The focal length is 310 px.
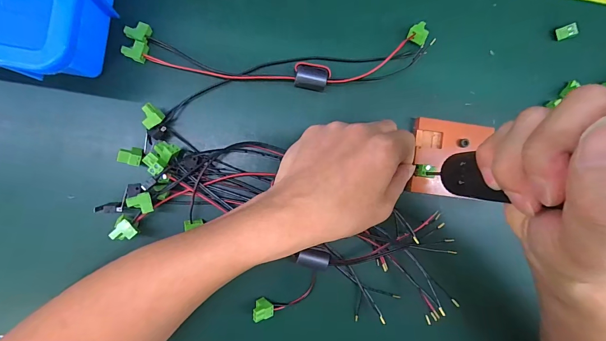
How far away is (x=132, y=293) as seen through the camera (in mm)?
211

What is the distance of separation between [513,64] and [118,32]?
0.382 meters

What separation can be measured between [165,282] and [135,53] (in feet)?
0.653

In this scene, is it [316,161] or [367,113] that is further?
[367,113]

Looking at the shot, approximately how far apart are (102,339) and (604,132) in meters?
0.288

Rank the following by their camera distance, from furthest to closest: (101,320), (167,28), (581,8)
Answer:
(581,8)
(167,28)
(101,320)

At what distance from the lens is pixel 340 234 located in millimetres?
229

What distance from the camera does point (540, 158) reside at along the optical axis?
0.148 meters

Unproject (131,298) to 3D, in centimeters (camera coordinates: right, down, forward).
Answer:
(-11.6, 8.6, 21.1)

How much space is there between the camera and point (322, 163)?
0.783ft

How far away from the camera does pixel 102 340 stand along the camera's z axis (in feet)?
0.675

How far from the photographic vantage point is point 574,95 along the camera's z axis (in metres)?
0.150

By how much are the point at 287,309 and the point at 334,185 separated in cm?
14.8

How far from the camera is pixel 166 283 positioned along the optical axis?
21.2cm

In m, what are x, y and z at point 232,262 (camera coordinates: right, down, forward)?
(-0.050, 0.064, 0.220)

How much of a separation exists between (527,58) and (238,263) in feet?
1.134

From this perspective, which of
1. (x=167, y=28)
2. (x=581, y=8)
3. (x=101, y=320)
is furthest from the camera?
(x=581, y=8)

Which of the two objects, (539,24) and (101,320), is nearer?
(101,320)

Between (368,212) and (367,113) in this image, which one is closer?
(368,212)

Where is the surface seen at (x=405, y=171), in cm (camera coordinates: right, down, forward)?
(9.0, 0.1, 27.7)

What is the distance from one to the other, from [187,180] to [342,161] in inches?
5.45

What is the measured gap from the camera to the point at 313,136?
261 mm

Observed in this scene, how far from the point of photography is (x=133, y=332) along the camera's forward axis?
0.212m
